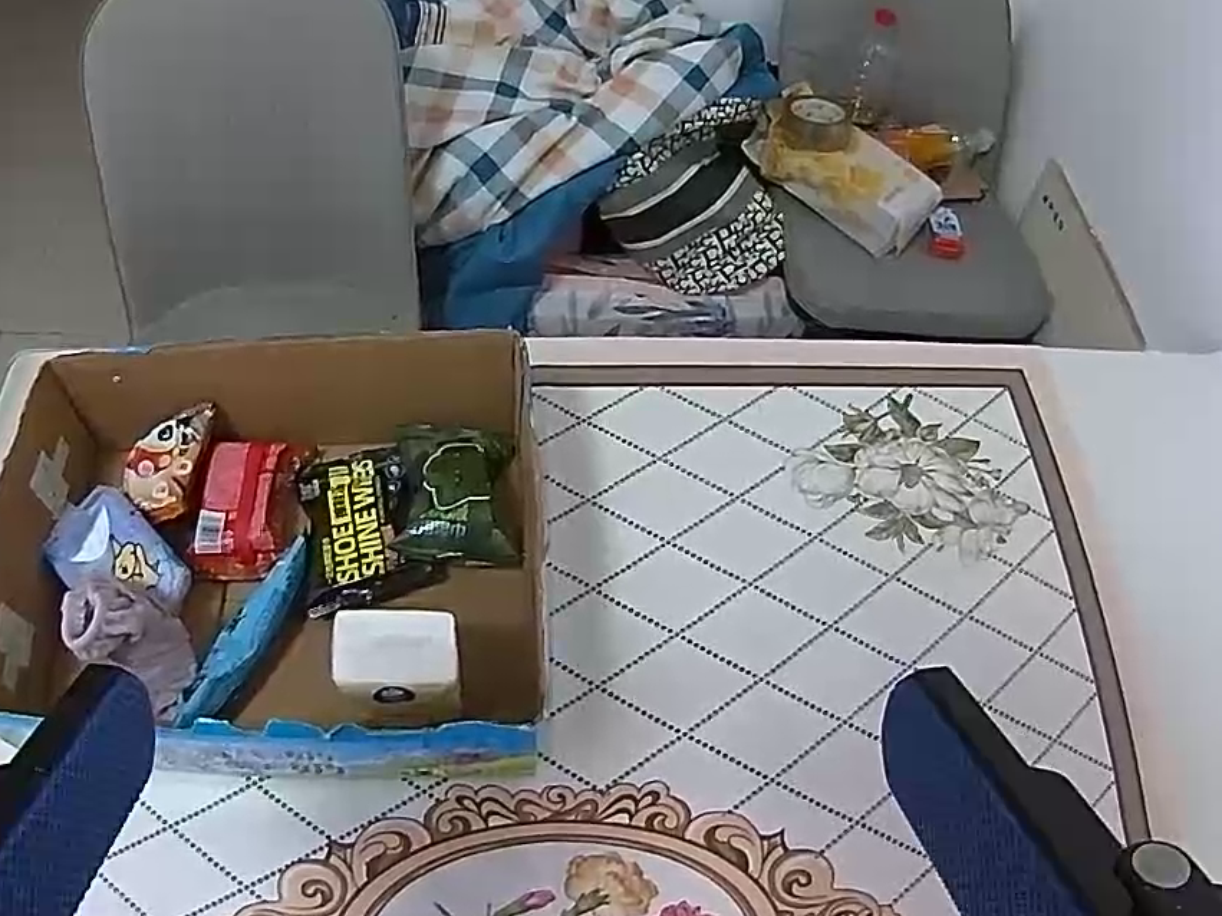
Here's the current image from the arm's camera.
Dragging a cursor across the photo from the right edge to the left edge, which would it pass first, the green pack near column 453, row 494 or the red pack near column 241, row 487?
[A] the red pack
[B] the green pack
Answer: [B] the green pack
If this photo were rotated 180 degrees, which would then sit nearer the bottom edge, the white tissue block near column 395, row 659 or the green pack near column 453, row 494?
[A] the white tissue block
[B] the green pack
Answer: [B] the green pack
